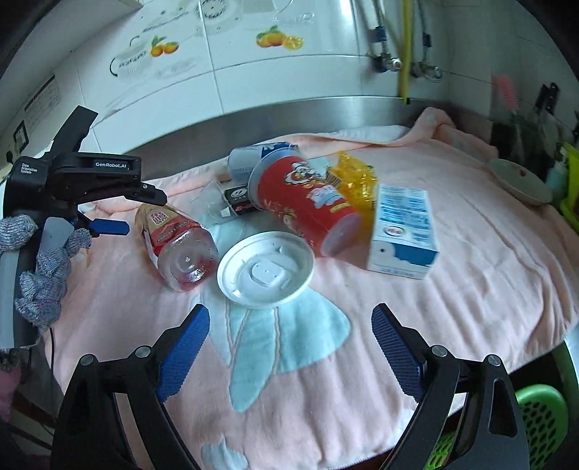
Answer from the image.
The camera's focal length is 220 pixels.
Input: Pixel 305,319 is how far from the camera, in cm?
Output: about 18.4 cm
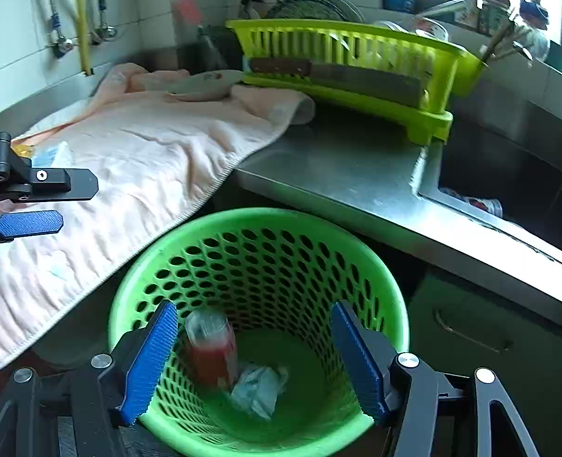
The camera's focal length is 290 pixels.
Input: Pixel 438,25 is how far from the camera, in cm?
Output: about 40.6 cm
